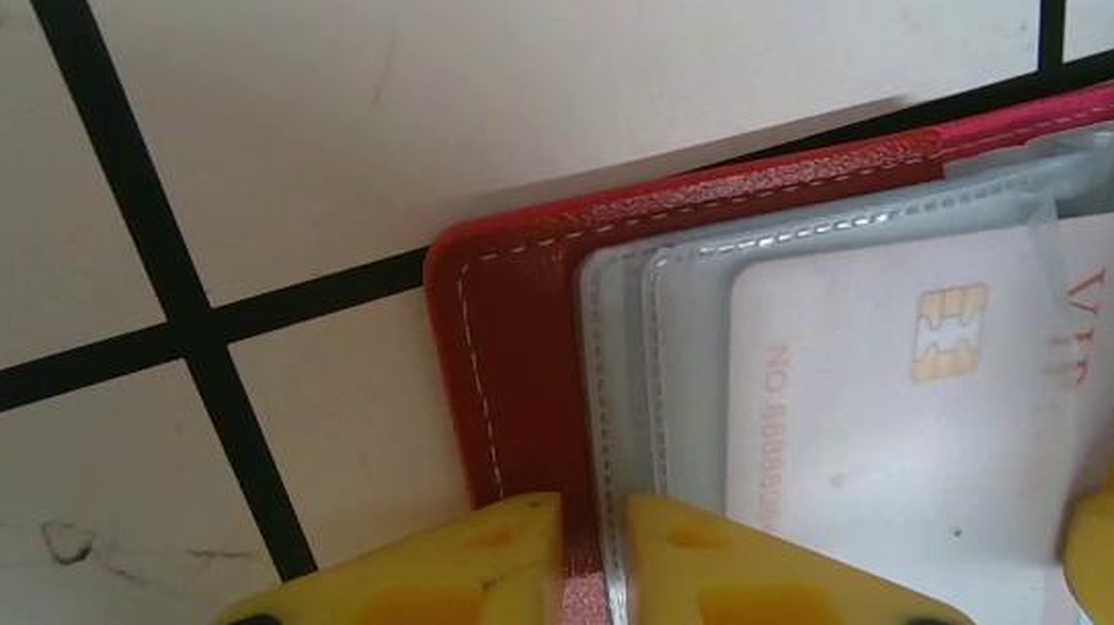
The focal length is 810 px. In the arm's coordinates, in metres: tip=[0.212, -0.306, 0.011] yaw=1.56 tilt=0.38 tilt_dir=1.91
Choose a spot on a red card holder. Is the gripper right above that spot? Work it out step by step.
Red card holder: at (513, 355)
Going straight down, the gripper lands at: (590, 526)
Error right in the image: about -0.008 m
Error up in the image: about 0.024 m
Image right, in the arm's axes = (cos(yaw), sin(yaw)) = (cos(1.56), sin(1.56)) = (0.011, 1.000)
Image up, in the arm's axes = (-sin(yaw), cos(yaw)) = (-1.000, 0.011)
Move = error right * image right + error up * image up = -0.008 * (0.011, 1.000) + 0.024 * (-1.000, 0.011) = (-0.024, -0.008) m
Goal = tip + move = (0.212, -0.306) + (-0.024, -0.008) = (0.188, -0.314) m
Length of the move = sqrt((-0.024)^2 + (-0.008)^2) = 0.025 m
Lined up (within 0.02 m)? 0.025 >= 0.02, so no
